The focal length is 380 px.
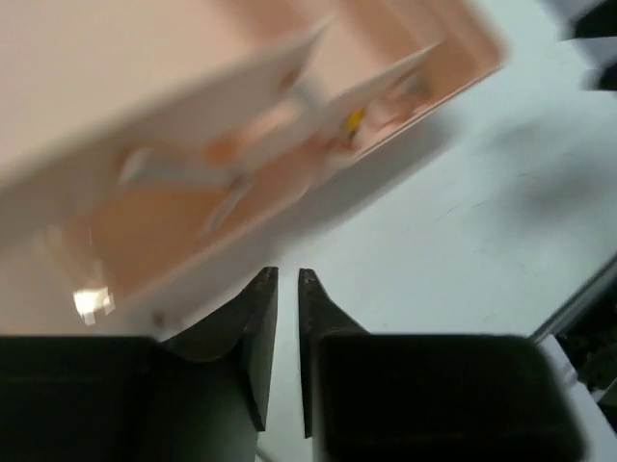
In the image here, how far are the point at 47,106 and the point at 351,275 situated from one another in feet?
0.915

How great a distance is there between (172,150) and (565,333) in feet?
1.456

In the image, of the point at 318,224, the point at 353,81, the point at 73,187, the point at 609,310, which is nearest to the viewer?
the point at 73,187

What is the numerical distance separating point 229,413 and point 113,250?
0.976 ft

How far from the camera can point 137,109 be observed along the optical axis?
0.364ft

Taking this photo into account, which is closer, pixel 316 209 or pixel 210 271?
pixel 210 271

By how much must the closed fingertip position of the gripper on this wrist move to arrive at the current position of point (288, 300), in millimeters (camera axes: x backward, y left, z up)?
(-196, 6, -44)

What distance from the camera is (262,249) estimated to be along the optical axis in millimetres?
351

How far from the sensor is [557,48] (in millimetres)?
520

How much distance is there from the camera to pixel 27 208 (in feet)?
0.376

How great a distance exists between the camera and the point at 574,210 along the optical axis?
1.484ft

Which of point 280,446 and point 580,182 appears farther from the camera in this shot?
point 580,182

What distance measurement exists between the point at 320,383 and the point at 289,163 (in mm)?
227

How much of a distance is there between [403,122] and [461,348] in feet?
0.919

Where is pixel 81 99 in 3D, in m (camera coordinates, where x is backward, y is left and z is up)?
(-0.149, 0.088, 0.054)

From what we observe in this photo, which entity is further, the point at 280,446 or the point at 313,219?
the point at 313,219

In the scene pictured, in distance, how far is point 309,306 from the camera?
0.101 meters

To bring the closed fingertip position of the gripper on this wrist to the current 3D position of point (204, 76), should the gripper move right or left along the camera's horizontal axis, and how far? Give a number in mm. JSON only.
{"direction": "left", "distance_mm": 25}

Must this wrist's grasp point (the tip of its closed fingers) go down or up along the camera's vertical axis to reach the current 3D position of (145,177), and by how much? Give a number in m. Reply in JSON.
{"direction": "up", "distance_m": 0.038}

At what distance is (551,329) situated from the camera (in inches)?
15.81

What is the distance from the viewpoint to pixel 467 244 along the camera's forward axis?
0.405 metres

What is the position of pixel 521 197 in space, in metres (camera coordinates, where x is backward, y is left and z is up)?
(-0.438, -0.256, 0.043)

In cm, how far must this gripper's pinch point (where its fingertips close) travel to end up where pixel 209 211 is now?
9.2

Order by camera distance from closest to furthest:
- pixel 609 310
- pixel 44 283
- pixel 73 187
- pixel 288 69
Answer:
pixel 73 187 < pixel 288 69 < pixel 44 283 < pixel 609 310

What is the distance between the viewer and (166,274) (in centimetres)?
22.9

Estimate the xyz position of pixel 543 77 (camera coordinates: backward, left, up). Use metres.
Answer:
(-0.498, -0.322, 0.209)

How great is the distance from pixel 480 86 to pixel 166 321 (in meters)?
0.451
